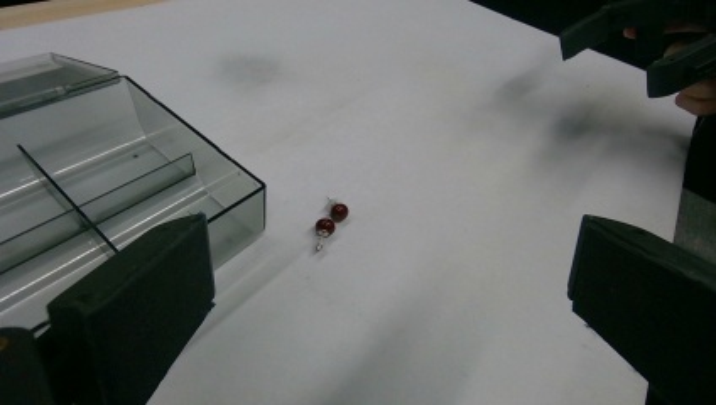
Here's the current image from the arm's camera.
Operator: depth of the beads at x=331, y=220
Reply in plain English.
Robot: 0.214 metres from the camera.
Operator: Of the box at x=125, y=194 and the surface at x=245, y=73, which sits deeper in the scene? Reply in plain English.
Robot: the surface at x=245, y=73
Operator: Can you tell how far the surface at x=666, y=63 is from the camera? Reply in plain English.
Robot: I'd say 0.217 metres.
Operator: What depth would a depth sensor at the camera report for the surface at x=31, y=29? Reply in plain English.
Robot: I'd say 0.303 metres.
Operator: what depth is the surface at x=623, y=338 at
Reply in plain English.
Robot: 0.071 metres.
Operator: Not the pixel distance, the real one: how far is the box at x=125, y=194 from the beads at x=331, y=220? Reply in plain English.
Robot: 0.110 metres
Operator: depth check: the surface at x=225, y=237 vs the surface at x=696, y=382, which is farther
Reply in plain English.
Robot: The surface at x=225, y=237 lies farther out.
